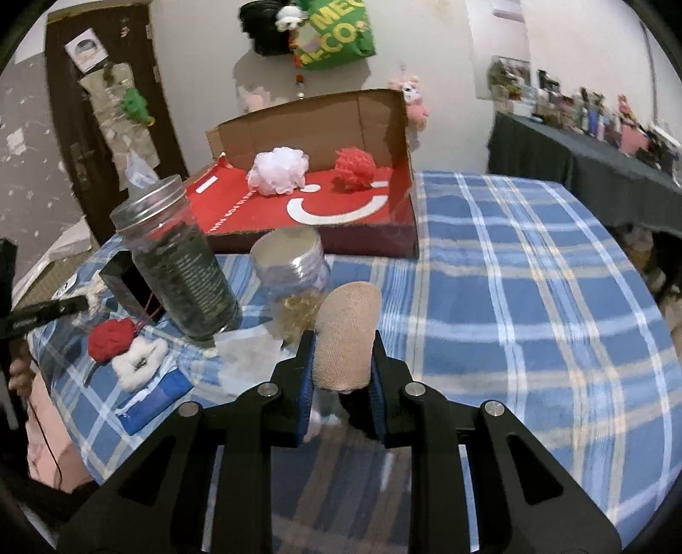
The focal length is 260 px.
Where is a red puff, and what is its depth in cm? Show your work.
Location: (356, 168)
Edge pixels: (335, 168), (376, 168)
Span in the image = 376 − 335 = 41 px
Physical span ≈ 5.6 cm
Distance = focal length × physical span ÷ span in the image = 260 × 5.6 ÷ 41 = 35.5 cm
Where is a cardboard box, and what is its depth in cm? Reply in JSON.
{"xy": [380, 214], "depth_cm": 30.1}
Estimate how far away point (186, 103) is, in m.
1.176
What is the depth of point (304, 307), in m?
0.149
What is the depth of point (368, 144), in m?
0.406
